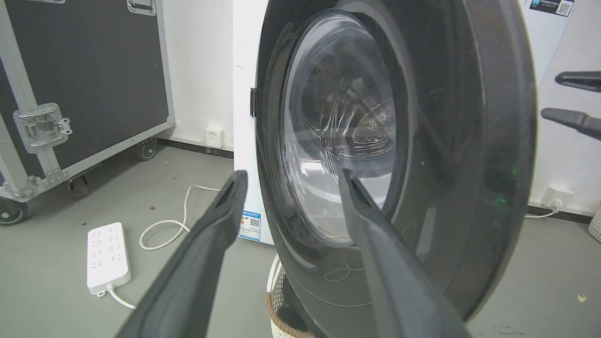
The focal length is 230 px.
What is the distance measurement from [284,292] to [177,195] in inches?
24.60

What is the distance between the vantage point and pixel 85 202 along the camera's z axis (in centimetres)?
81.9

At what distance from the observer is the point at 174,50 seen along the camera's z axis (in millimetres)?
1061

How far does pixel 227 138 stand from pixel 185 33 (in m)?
0.51

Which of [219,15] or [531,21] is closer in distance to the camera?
[531,21]

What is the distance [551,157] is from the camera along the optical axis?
923mm

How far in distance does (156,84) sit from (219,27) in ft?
1.30

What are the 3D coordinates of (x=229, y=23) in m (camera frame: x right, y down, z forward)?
(-0.311, -0.657, 0.959)

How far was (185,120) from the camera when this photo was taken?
3.988 feet

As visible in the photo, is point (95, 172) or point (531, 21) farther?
point (95, 172)

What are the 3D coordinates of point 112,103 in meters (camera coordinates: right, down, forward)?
(-0.721, -0.279, 0.841)

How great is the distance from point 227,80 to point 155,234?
2.441ft

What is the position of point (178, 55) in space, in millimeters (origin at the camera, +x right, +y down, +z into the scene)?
(-592, -580, 1069)

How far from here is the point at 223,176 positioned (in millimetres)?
1069

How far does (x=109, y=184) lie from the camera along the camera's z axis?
0.93 meters

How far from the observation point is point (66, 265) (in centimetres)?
59.7

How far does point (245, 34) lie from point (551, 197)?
4.554 feet

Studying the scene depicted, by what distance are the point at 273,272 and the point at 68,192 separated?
0.94m

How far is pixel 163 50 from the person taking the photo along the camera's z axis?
1.04 metres

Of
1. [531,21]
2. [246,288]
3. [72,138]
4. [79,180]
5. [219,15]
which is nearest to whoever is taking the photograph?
[531,21]

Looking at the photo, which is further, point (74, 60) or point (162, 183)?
point (162, 183)

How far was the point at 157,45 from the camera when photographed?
39.31 inches

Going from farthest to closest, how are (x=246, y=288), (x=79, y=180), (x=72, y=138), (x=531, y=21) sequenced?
(x=79, y=180), (x=72, y=138), (x=246, y=288), (x=531, y=21)
